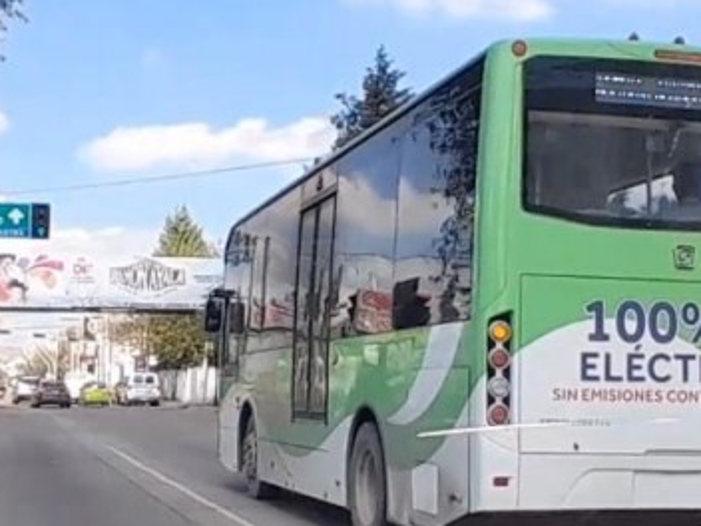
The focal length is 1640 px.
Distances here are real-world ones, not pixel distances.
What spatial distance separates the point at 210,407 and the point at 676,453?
6441 cm

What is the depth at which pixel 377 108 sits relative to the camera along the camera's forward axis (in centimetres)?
5172

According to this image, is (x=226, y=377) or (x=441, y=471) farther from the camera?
(x=226, y=377)

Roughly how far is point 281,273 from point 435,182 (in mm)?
5903

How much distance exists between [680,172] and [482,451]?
8.12 ft

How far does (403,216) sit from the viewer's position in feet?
42.9

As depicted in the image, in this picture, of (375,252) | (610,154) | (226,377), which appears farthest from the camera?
(226,377)

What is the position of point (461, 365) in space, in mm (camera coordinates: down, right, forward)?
(720, 775, 11468)

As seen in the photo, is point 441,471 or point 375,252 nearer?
point 441,471

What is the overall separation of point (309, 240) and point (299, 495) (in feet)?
11.8

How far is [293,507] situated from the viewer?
18941 mm

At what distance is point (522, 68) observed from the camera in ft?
37.2

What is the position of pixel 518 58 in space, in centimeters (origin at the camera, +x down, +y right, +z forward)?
(-141, 116, 1134)

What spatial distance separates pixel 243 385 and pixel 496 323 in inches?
376

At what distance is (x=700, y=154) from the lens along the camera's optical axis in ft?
38.5

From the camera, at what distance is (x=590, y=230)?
1143 centimetres

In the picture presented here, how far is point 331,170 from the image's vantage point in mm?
15763

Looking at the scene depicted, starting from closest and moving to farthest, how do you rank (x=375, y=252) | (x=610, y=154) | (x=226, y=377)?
(x=610, y=154), (x=375, y=252), (x=226, y=377)

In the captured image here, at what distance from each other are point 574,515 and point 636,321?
1.42 metres

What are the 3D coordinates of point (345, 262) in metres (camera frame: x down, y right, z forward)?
(-0.01, -0.05, 15.09)

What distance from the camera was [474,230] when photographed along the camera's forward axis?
1137 cm

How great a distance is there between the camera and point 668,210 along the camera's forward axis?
1168 centimetres
